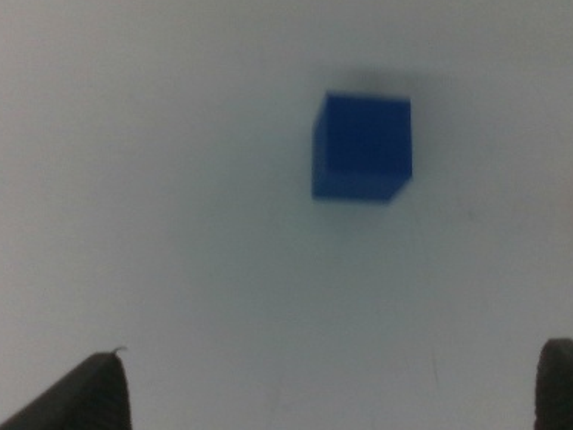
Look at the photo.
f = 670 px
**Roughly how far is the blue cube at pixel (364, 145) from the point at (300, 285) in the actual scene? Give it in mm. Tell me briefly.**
Approximately 93 millimeters.

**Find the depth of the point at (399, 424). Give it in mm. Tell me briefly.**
That's 389 millimeters.

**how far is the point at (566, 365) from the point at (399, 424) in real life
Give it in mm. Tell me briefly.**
Close to 304 millimeters.

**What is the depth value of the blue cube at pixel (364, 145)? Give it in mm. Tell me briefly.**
383 millimeters from the camera.

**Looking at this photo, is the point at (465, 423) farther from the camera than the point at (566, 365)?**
yes

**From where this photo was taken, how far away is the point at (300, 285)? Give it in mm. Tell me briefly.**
Estimated at 406 millimeters.

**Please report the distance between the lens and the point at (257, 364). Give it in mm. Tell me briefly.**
Somewhere near 390 millimeters.

